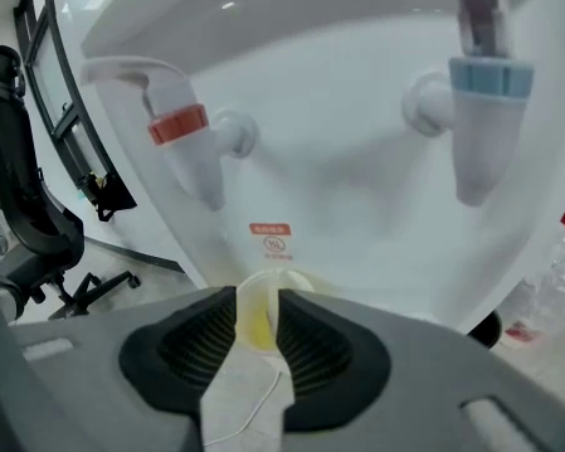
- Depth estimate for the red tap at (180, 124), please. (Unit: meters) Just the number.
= 0.056
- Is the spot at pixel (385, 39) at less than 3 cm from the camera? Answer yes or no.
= No
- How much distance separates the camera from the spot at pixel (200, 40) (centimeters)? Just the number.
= 6.4
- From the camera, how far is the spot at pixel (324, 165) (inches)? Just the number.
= 4.2
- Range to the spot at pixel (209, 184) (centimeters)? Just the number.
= 7.7
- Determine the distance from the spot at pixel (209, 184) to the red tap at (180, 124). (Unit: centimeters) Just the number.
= 2.9
